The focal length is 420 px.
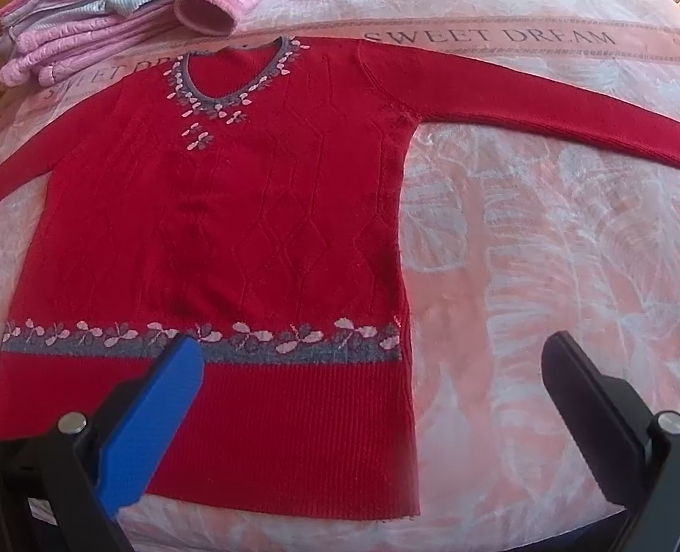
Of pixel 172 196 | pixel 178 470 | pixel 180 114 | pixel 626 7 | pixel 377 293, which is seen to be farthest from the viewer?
pixel 626 7

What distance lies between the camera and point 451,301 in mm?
299

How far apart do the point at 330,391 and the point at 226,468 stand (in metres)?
0.090

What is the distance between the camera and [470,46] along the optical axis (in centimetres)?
47.6

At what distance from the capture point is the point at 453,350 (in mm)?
281

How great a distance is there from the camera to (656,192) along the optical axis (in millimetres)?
321

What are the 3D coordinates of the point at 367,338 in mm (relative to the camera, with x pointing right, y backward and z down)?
(19, -288, 44)

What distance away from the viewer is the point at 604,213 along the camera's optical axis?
0.318 meters

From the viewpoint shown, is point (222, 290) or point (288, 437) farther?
point (222, 290)

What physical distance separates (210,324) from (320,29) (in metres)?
0.464

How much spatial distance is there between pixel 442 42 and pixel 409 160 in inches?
9.79

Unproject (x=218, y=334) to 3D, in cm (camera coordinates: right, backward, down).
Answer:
(-9.3, -30.5, 4.6)

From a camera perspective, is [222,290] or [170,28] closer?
[222,290]

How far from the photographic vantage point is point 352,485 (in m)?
0.233

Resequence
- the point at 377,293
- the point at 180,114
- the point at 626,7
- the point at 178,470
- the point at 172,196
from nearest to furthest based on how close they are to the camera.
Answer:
the point at 178,470, the point at 377,293, the point at 172,196, the point at 180,114, the point at 626,7

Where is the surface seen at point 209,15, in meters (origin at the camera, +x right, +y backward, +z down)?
(-0.219, -0.541, -0.407)

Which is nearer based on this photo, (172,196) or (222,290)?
(222,290)

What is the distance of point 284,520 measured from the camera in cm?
23.1

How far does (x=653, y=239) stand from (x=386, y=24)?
0.471 m

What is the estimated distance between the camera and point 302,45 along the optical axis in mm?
498

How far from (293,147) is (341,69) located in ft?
0.477

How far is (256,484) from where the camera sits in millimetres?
241

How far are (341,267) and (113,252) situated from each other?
220mm
